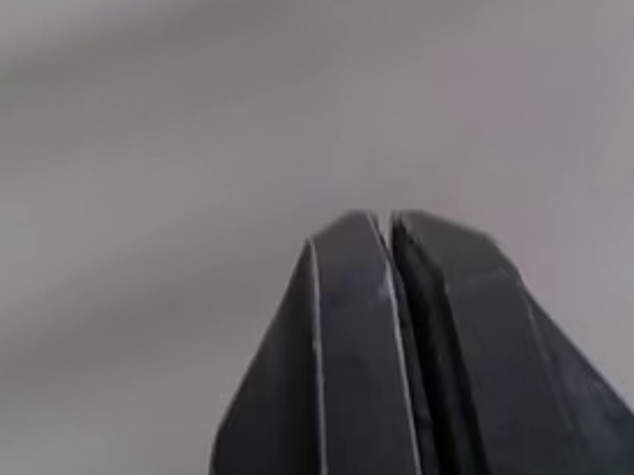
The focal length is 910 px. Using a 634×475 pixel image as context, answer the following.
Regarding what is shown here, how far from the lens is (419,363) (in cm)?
7.2

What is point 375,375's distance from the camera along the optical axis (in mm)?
68

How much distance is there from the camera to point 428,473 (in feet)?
0.212

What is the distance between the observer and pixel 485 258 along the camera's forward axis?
0.079m

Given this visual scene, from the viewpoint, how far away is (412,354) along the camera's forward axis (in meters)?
0.073

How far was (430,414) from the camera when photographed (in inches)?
2.68

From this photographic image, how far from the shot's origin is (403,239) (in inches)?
3.29

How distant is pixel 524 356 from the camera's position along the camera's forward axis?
0.069m

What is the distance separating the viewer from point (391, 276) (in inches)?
3.12
